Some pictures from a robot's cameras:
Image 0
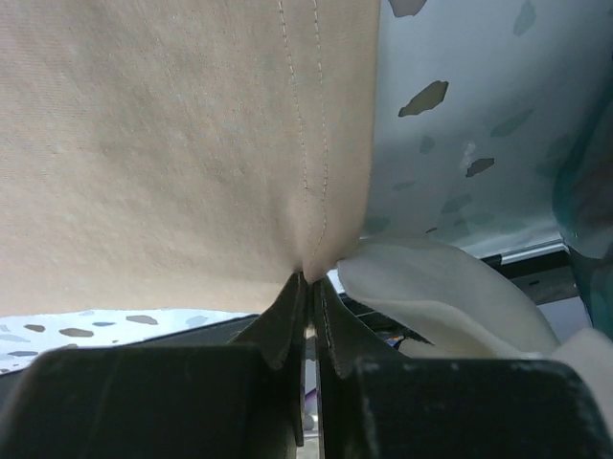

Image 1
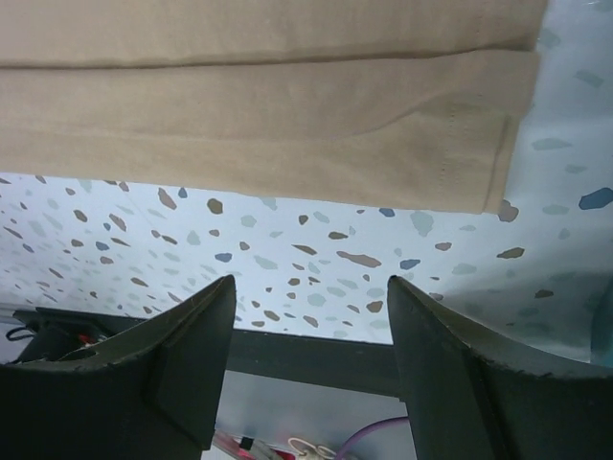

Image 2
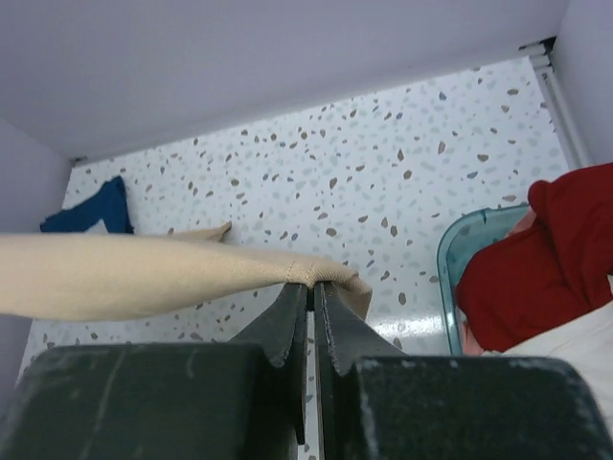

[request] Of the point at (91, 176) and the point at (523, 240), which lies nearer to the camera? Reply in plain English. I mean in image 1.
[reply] The closer one is the point at (523, 240).
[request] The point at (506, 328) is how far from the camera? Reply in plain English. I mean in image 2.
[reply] The camera is 48.8 centimetres from the point at (506, 328).
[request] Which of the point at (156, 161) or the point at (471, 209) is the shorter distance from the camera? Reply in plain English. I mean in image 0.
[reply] Going with the point at (156, 161).
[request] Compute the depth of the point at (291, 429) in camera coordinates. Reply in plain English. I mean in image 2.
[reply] About 6.7 centimetres from the camera.
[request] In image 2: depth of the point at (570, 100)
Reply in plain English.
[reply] 66.8 centimetres from the camera.
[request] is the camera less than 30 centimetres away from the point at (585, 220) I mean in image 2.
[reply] no
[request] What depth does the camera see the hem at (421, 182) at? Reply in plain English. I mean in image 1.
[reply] Looks like 19.8 centimetres.
